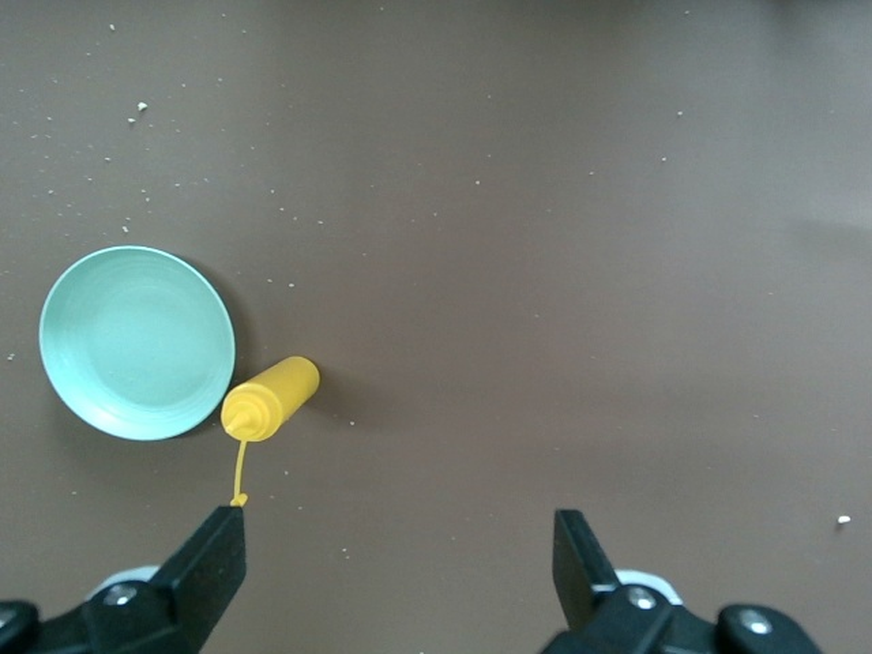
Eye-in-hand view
[request] How wide must the gripper open to fit around the blue plate? Roughly is fine.
[reply] 0.20 m
[request] Estimate, in the real 3D scene, the distance from the yellow squeeze bottle at (262, 402) to the blue plate at (138, 348). Roughly is fine.
[reply] 0.23 m
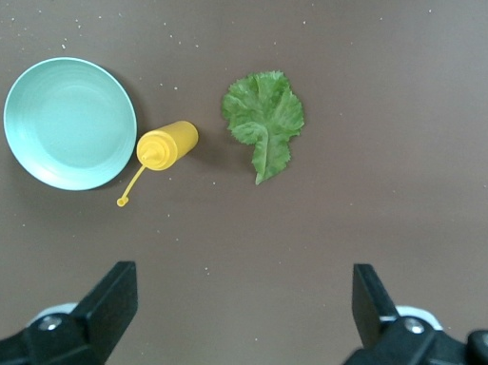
[request] How wide must the gripper open to fit around the lettuce leaf? Roughly is fine.
[reply] 0.11 m
[request] Estimate, in the real 3D scene, the distance from the yellow squeeze bottle at (163, 145) to the lettuce leaf at (263, 110). Roughly is fine.
[reply] 0.18 m
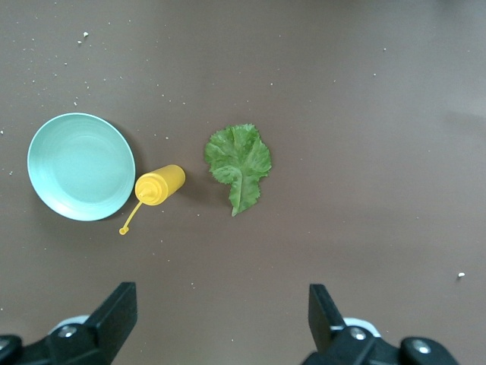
[request] Estimate, in the real 3D scene, the distance from the yellow squeeze bottle at (156, 185) to the lettuce leaf at (237, 155). Roughly is fine.
[reply] 0.18 m
